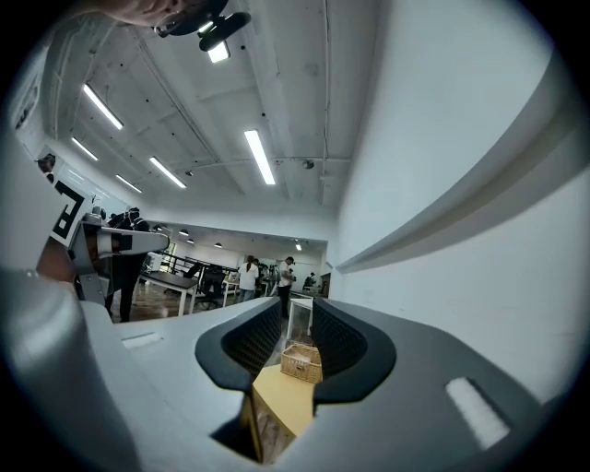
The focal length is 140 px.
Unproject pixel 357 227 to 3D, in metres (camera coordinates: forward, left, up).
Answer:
(1.619, -0.748, 0.039)

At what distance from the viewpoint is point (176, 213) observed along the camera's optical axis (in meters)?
4.18

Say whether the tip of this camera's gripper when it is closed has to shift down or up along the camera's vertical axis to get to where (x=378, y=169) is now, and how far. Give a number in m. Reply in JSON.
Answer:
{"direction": "up", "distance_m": 0.581}

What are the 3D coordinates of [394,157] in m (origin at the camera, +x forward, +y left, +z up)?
(0.762, -0.664, 0.498)

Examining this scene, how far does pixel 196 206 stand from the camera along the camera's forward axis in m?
4.15

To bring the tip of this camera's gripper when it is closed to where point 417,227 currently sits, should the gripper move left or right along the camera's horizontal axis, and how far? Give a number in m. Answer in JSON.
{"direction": "right", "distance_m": 0.715}

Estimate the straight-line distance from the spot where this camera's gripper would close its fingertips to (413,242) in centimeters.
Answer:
100.0

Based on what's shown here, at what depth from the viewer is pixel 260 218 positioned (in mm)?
3754

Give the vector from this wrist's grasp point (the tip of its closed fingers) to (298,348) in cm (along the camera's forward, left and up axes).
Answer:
(44.9, -1.7, -52.6)

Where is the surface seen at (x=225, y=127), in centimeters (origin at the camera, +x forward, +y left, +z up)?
(205.5, 131.1, 190.4)

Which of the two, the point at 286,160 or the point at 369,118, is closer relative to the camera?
the point at 369,118

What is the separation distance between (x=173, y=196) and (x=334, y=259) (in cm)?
637.0

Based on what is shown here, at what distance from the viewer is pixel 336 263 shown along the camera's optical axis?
3003mm

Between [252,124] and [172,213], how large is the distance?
4621 mm

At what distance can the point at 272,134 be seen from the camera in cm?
193.6

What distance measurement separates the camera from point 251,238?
17.623ft

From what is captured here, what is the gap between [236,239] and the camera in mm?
5385

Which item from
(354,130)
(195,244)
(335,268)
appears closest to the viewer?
(354,130)

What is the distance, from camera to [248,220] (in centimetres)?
377.1

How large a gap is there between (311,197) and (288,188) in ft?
2.46

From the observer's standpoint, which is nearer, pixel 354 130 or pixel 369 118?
pixel 369 118

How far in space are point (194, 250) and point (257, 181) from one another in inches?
170.79

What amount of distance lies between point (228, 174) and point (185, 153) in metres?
1.30

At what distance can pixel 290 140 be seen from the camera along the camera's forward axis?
85.59 inches

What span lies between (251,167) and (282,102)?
5.777ft

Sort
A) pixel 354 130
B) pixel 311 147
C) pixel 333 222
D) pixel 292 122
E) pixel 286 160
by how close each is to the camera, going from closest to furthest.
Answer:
pixel 354 130
pixel 292 122
pixel 311 147
pixel 286 160
pixel 333 222

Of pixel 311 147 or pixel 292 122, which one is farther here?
pixel 311 147
